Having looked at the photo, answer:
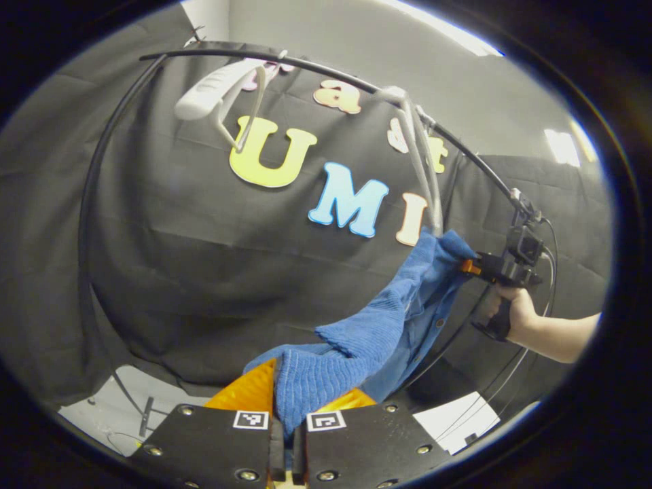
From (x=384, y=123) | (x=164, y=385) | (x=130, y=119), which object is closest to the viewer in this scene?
(x=130, y=119)

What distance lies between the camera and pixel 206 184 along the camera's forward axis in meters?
0.648

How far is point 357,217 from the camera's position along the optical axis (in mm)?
963

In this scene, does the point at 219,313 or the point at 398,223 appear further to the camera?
the point at 398,223

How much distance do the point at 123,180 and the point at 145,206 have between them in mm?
161

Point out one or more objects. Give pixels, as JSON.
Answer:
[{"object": "curved black rail", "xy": [330, 66]}, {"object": "white hanger", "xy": [421, 159]}, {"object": "blue garment", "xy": [371, 333]}]

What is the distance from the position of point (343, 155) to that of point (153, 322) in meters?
1.155

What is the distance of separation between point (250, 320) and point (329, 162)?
82.1cm

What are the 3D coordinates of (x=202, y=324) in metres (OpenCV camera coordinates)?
(-0.463, 0.353, 0.680)

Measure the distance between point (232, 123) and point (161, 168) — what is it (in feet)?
1.154

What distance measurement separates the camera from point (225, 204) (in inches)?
27.14

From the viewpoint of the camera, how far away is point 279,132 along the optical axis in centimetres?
78.6

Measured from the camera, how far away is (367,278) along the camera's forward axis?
3.295ft

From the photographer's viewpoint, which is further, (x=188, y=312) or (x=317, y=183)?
(x=317, y=183)

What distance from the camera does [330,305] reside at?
0.934 metres

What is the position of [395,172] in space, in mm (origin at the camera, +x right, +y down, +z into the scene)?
(375, -421, 1037)

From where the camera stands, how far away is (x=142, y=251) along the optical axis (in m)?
0.551

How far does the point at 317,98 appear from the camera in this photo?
2.763 feet
